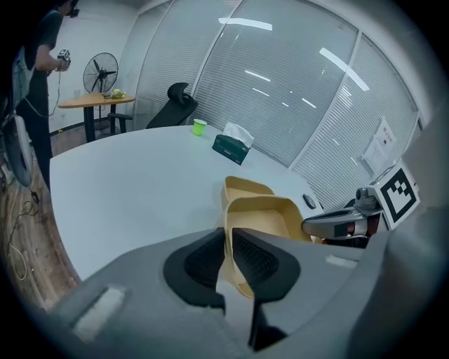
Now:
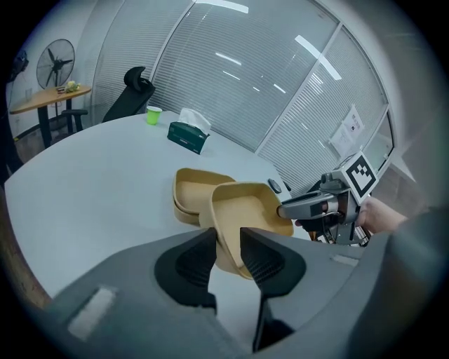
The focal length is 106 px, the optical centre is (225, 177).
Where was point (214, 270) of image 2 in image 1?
hidden
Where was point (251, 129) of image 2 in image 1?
[285, 144]
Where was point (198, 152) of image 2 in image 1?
[239, 163]
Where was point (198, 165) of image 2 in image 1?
[241, 174]
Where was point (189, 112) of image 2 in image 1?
[233, 126]
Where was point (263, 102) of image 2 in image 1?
[297, 118]
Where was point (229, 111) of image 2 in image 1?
[264, 127]
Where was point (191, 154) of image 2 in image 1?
[233, 164]
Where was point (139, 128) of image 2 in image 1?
[186, 137]
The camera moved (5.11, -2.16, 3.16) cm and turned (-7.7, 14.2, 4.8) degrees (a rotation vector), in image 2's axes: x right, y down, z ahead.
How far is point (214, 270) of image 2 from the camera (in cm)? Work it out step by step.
Same point in image 1: hidden, so can't triangulate
Estimated depth ≈ 15.7 cm
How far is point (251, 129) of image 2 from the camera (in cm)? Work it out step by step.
Same point in image 1: (285, 144)
Lens distortion: too large to triangulate
Estimated depth ≈ 78.0 cm
